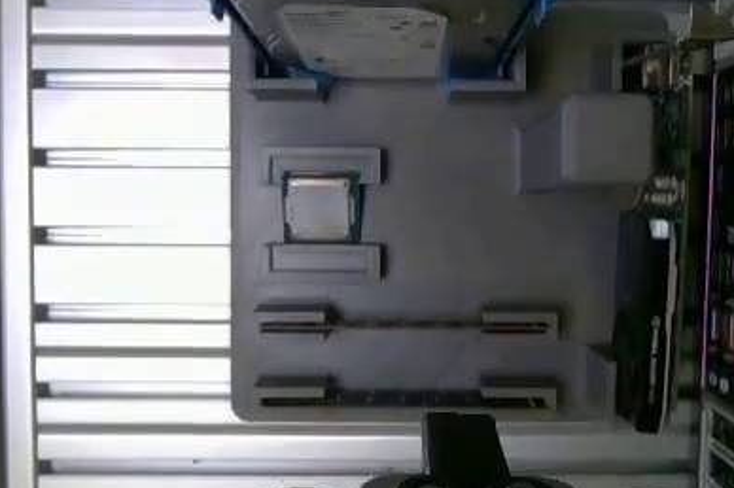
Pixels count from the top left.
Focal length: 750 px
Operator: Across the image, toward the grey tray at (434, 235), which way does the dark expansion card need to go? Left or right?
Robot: Left.
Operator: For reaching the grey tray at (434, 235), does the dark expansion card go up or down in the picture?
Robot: Up.
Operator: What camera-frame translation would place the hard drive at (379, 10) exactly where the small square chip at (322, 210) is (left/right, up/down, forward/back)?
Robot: Left: 31 millimeters, then down: 64 millimeters, then forward: 111 millimeters.
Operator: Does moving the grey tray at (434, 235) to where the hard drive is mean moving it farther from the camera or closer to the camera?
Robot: Closer.
